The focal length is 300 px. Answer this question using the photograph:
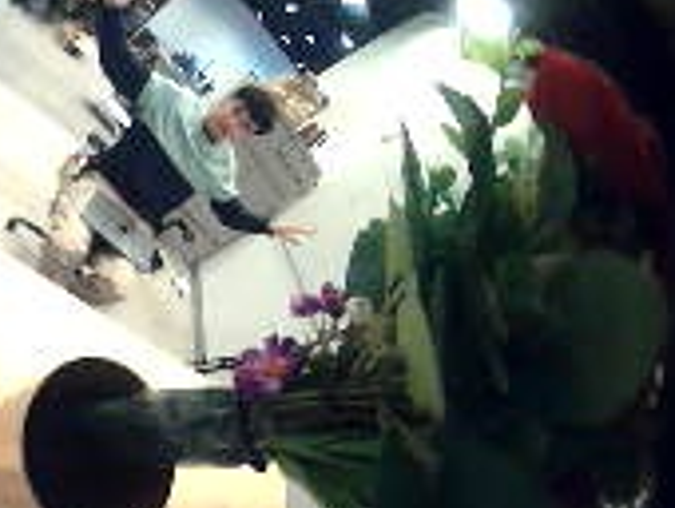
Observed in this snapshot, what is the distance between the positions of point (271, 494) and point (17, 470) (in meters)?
0.920

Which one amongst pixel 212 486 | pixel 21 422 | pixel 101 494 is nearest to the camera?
pixel 21 422

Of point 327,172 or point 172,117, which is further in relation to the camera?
point 327,172

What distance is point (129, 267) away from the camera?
0.770m

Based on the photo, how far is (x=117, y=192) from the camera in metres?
0.934

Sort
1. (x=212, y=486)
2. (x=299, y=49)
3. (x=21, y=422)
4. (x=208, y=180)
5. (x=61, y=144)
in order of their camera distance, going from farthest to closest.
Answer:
1. (x=299, y=49)
2. (x=61, y=144)
3. (x=208, y=180)
4. (x=212, y=486)
5. (x=21, y=422)

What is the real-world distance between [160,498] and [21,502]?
0.080 m

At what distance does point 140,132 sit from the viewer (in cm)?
93.1

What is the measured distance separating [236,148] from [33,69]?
2270 millimetres

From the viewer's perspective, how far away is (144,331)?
1422mm

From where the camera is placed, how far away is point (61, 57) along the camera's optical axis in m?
2.336

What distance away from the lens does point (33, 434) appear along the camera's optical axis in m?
0.104

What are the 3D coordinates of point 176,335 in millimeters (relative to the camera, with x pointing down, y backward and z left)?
(540, -1732, 1005)

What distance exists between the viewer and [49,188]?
119.0cm

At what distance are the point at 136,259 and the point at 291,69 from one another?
751.9 centimetres

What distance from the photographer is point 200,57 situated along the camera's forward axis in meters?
5.586

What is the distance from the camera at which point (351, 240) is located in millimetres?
2030

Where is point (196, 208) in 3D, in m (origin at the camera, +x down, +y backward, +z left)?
(-0.385, -2.175, 1.036)

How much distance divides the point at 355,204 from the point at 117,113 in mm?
2956

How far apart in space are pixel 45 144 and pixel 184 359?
187.4cm

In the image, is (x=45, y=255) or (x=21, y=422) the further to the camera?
(x=45, y=255)

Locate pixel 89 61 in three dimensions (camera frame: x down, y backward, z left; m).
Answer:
(-3.290, -3.154, 3.169)

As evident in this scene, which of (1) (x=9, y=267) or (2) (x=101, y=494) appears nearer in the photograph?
(2) (x=101, y=494)
